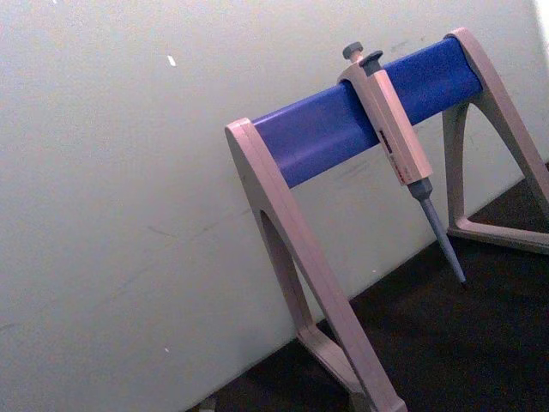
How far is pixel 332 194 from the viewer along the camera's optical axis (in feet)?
1.38

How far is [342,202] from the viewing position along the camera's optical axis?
1.399ft

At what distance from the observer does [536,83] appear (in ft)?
1.65

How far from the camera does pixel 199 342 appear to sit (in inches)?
15.68

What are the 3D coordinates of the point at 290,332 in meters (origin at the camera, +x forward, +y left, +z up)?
(0.434, -0.019, -0.169)

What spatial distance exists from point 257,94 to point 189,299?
245 mm

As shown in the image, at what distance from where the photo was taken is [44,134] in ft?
1.03

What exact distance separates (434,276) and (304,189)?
0.17m

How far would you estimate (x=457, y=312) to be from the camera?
30.1 centimetres

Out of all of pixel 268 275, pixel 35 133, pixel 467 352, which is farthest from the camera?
pixel 268 275

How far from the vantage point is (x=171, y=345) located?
0.39 m

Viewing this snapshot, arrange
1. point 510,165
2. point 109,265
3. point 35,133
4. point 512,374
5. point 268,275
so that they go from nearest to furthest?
point 512,374, point 35,133, point 109,265, point 268,275, point 510,165

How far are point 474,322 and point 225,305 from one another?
258 mm

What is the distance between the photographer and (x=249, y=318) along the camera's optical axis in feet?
1.36

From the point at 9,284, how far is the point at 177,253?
160mm

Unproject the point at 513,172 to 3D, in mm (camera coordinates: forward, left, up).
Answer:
(511, -362, 43)

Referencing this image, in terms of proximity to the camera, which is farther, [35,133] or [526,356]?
[35,133]

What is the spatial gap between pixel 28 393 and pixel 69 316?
0.09 meters

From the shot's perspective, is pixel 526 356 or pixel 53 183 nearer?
pixel 526 356

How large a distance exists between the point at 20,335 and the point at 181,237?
183mm

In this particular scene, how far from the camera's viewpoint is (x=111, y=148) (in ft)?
1.10

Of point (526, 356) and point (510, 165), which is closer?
point (526, 356)

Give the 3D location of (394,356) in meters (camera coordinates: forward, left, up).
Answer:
(0.288, -0.101, -0.133)
